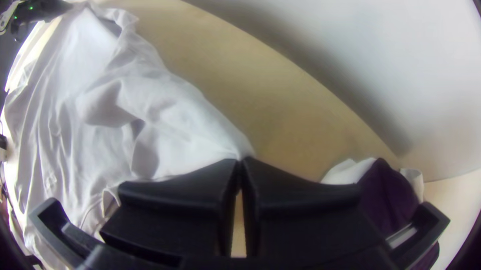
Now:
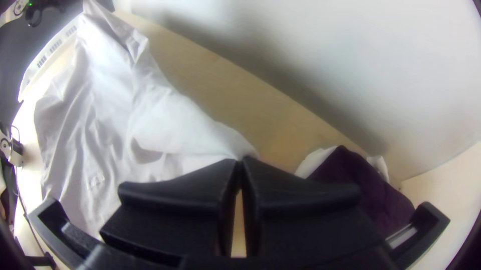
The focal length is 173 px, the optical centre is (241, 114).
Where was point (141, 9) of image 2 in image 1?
out of view
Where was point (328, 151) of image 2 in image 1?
[363, 166]
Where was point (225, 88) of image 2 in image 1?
[210, 54]
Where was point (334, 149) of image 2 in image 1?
[371, 163]
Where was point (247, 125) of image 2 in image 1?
[240, 115]
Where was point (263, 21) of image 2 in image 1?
out of view
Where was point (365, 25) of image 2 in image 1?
out of view
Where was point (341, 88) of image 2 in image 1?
[371, 68]
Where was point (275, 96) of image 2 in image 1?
[288, 70]
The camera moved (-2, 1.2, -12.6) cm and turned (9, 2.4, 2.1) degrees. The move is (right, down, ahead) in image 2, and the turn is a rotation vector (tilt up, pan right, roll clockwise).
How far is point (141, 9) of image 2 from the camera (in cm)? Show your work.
Match in image 1: out of view, so can't triangulate
Estimated depth ~ 79.0 cm
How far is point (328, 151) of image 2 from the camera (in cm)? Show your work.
Match in image 1: (363, 166)
Lens distortion: too large to triangulate
Estimated depth ~ 27.3 cm
